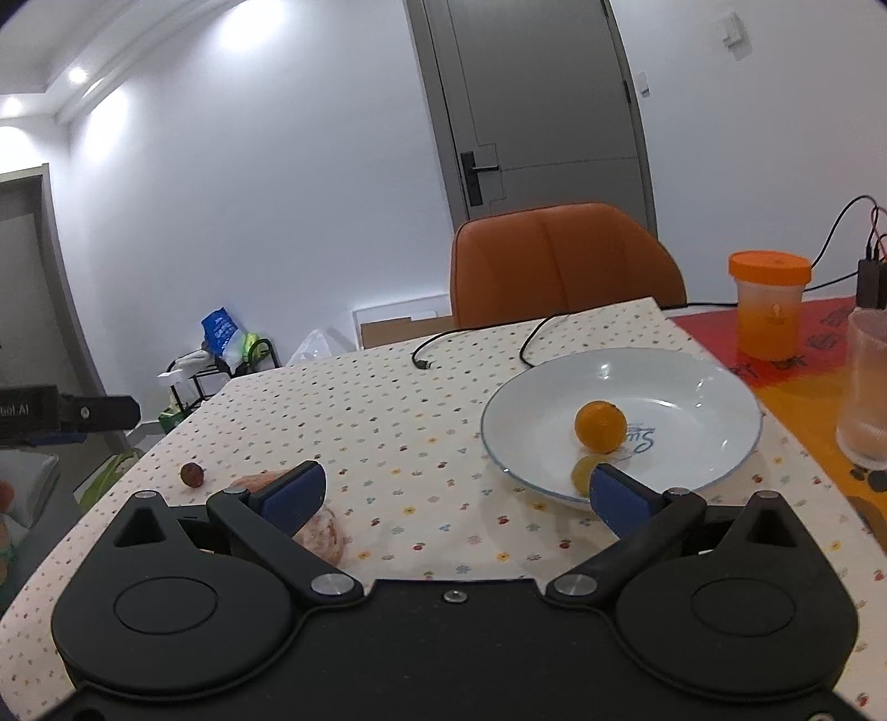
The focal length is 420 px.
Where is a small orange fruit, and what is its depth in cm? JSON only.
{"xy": [602, 426], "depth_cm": 27.4}
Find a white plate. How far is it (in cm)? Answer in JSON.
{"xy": [694, 419], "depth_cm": 28.7}
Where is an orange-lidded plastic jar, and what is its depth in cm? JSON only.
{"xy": [771, 279], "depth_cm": 31.7}
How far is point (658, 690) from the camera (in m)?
0.033
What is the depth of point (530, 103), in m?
1.461
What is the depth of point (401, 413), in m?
0.415
